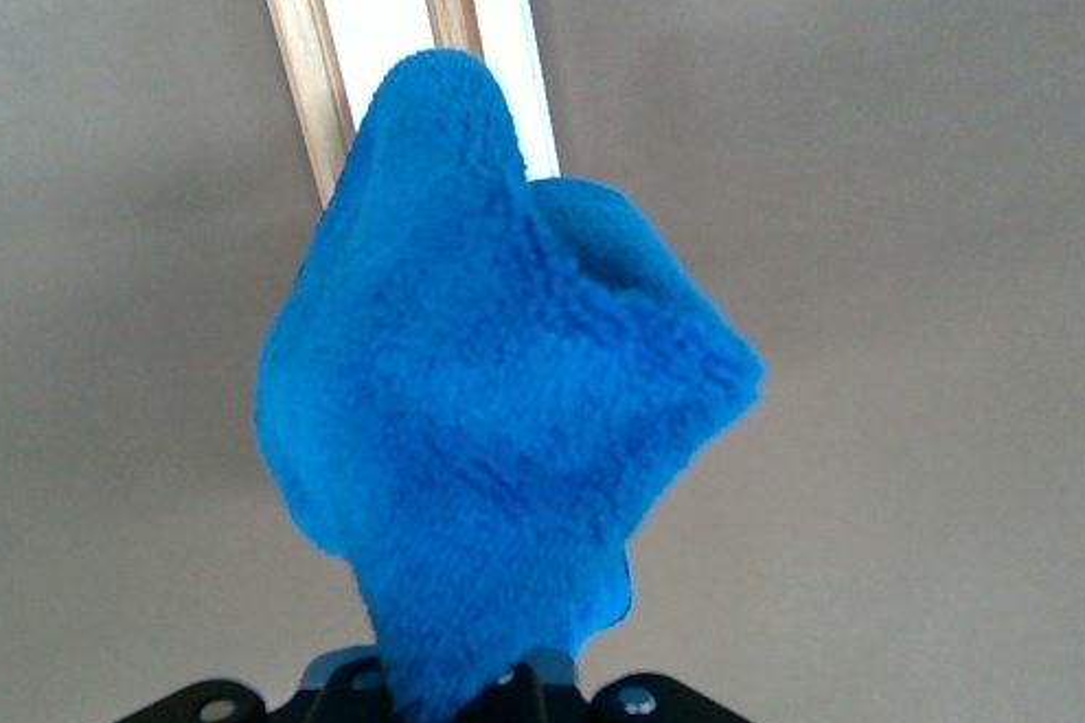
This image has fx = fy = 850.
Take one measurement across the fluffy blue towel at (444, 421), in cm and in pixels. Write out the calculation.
Actual size ≈ 8.8 cm
Endpoints: (298, 276), (628, 603)
Apparent size = sqrt((628 - 298)^2 + (603 - 276)^2) = 465 px
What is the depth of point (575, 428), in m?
0.130
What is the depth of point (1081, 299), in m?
0.424
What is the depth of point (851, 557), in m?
0.471
